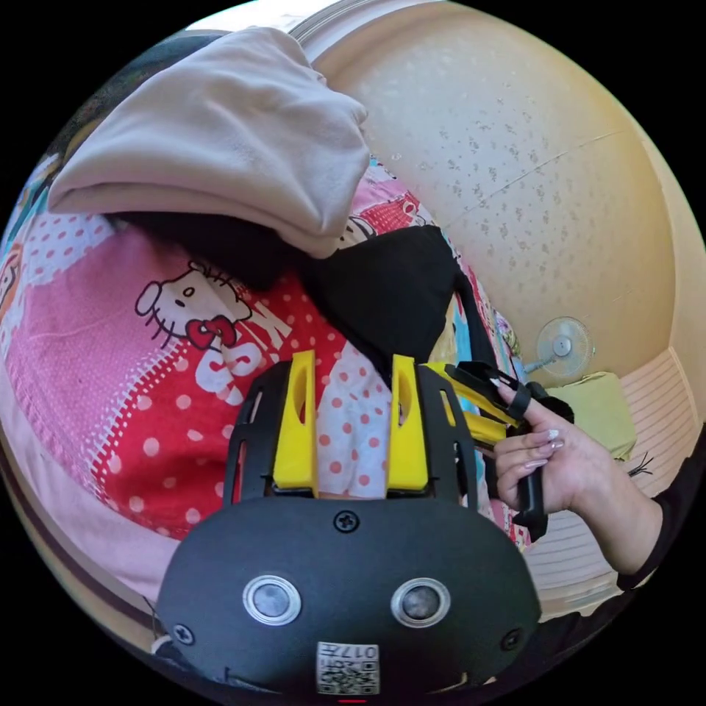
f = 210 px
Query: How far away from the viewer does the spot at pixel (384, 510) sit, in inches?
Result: Depth: 1.9 in.
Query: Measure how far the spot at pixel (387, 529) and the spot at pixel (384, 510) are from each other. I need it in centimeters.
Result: Close to 0.5 cm.
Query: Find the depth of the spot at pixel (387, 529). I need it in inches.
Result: Estimated at 1.7 in.
